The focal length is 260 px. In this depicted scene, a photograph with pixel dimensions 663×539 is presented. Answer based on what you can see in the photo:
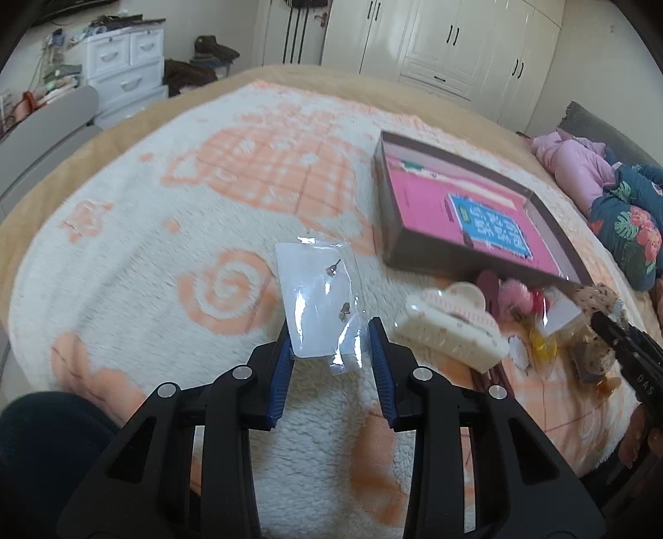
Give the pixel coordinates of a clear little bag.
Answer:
[319, 307]

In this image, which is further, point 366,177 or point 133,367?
point 366,177

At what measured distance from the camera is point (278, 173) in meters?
0.258

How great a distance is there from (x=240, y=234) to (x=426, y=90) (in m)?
2.735

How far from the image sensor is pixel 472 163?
0.334 m

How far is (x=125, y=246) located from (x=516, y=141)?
5.400 feet

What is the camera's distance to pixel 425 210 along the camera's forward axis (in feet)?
0.864

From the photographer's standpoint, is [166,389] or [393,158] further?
[393,158]

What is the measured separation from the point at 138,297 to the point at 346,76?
4.295ft

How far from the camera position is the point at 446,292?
0.501 feet

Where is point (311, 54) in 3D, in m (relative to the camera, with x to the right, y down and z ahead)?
(-0.227, -2.447, 2.235)

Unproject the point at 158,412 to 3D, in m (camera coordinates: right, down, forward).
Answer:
(-0.048, 0.041, 0.050)

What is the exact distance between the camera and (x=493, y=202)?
32.8 centimetres

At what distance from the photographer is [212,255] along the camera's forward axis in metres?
0.169

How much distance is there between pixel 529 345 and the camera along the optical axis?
0.163m

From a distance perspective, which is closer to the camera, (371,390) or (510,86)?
(371,390)

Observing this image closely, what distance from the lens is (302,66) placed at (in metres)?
1.112

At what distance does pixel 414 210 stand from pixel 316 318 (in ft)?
0.618
